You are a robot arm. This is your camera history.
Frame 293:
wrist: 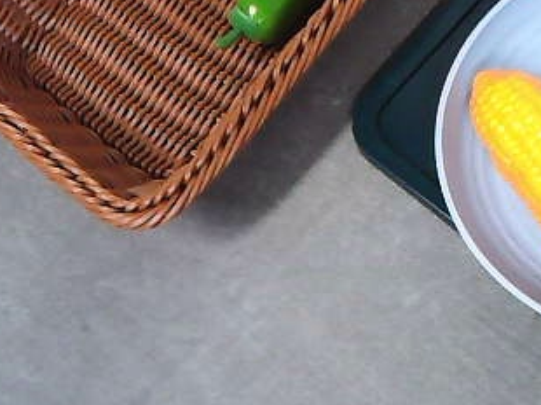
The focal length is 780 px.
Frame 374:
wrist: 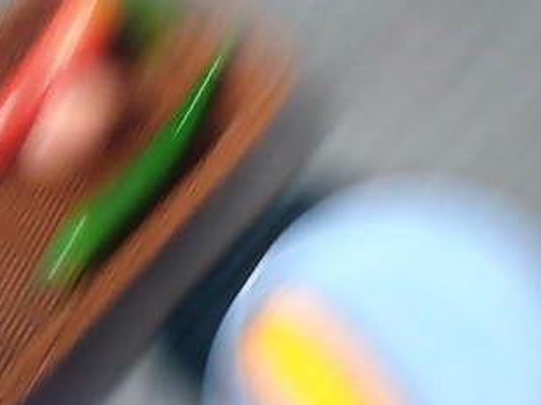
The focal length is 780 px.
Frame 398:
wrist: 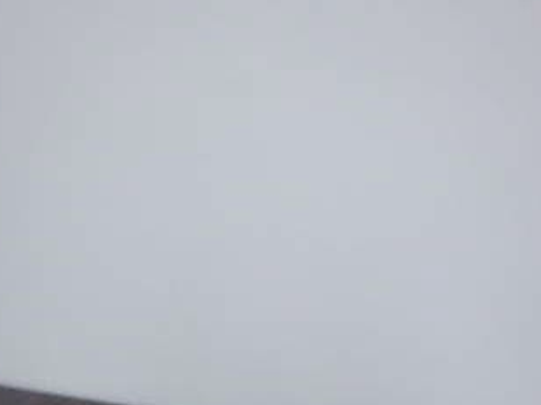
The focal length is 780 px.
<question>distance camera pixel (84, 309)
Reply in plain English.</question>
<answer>Pixel (84, 309) sits about 76.3 cm away.</answer>
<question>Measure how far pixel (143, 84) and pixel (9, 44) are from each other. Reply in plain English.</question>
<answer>Around 12.4 cm.</answer>
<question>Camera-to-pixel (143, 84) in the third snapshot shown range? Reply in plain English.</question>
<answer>72.4 cm from the camera.</answer>
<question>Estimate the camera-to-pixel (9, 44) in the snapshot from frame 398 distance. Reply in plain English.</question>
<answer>72.3 cm.</answer>
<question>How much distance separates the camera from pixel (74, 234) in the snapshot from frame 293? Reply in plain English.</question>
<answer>About 43.8 cm from the camera.</answer>
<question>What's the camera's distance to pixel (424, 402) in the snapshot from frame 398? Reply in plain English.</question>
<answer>It's about 76.5 cm away.</answer>
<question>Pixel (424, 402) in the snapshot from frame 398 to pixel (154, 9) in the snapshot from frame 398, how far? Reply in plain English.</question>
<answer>Looks like 45.0 cm.</answer>
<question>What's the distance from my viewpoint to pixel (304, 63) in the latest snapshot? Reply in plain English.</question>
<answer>71.7 cm or so.</answer>
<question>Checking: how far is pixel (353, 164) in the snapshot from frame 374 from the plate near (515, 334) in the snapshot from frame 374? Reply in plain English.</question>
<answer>Around 16.4 cm.</answer>
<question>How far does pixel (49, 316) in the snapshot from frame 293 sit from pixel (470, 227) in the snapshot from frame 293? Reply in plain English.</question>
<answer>22.7 cm or so.</answer>
